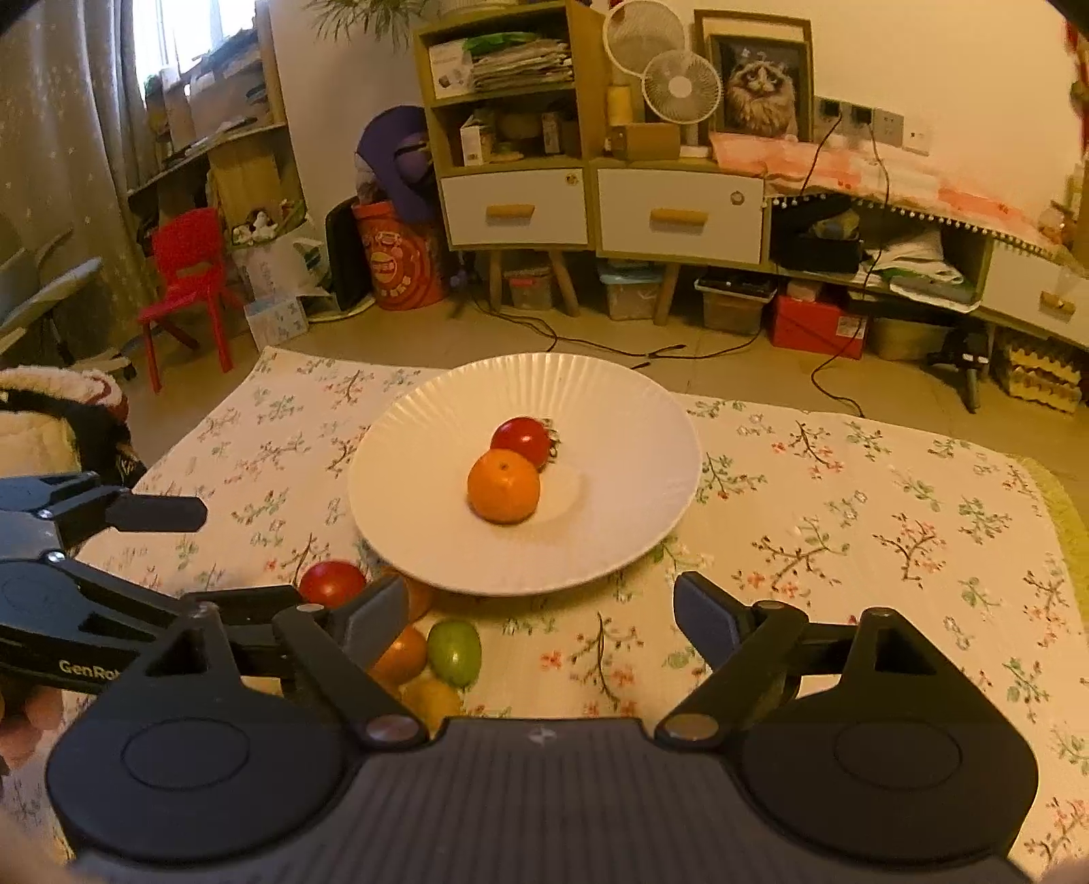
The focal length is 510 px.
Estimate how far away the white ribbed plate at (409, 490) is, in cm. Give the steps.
True span ~ 20.3 cm
Edges: (350, 510), (698, 439)
Span in the image = sqrt((698 - 350)**2 + (510 - 439)**2) = 355 px
Distance = focal length * true span / span in the image = 510 * 20.3 / 355 = 29.2 cm
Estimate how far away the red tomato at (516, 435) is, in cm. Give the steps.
True span ~ 3.6 cm
Edges: (498, 427), (550, 451)
Span in the image = sqrt((550 - 498)**2 + (451 - 427)**2) = 57 px
Distance = focal length * true span / span in the image = 510 * 3.6 / 57 = 32.2 cm
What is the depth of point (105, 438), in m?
0.464
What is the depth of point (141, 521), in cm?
18.4
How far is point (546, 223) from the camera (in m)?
1.070
